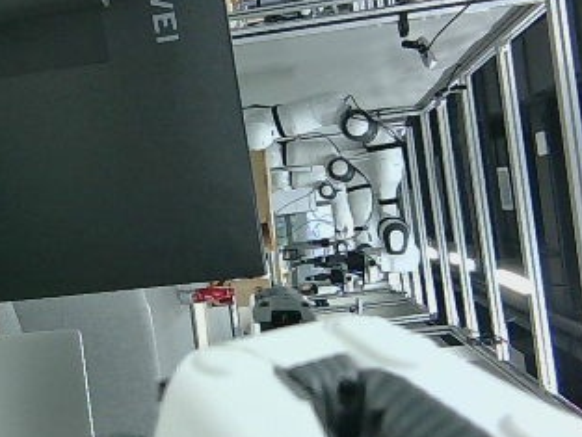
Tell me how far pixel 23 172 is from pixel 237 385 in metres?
0.668

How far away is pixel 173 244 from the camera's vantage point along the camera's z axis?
74.3cm

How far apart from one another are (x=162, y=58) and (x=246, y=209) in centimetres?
14.3

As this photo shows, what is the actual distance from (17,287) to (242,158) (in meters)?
0.247

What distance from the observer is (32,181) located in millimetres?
732

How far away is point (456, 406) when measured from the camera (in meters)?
0.102

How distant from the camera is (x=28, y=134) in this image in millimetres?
717

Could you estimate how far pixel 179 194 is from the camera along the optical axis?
0.726 m

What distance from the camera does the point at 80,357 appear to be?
91.0 centimetres

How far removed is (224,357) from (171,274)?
652 mm

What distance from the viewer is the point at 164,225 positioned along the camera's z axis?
73.7cm

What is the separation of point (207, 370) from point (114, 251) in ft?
2.157

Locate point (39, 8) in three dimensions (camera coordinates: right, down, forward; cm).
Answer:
(-18.5, -15.5, 62.4)

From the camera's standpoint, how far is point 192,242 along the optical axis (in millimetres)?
743

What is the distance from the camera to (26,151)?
2.371 ft

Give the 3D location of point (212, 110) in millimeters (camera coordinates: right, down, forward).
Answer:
(-64, -88, 700)

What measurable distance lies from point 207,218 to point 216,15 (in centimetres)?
16.9

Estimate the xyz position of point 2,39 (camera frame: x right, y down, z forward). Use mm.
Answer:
(-237, -147, 692)
